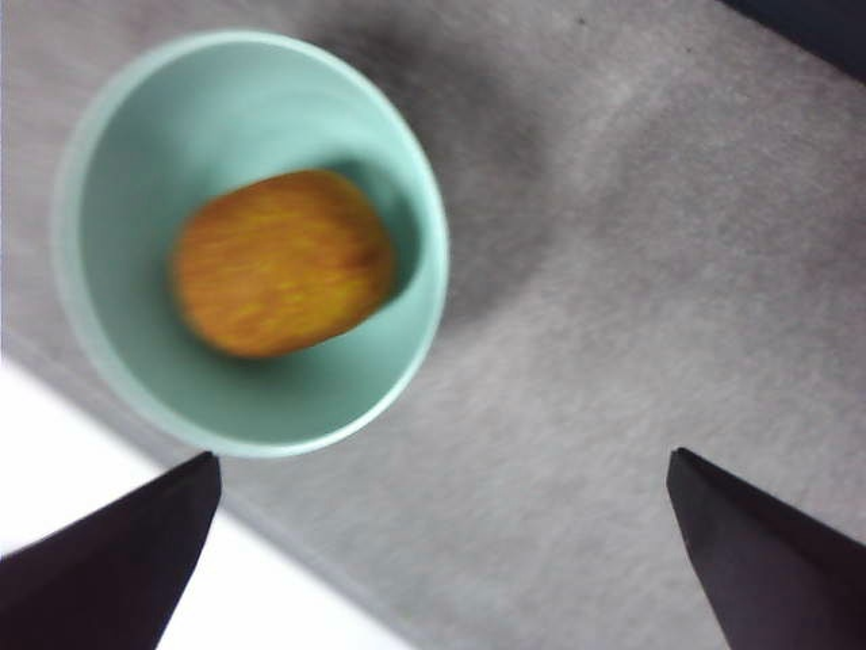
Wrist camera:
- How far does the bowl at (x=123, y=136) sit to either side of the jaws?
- 9.9 cm to the left
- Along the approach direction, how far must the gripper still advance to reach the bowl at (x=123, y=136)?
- ~9.2 cm
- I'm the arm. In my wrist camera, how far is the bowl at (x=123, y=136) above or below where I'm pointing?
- 5.8 cm up
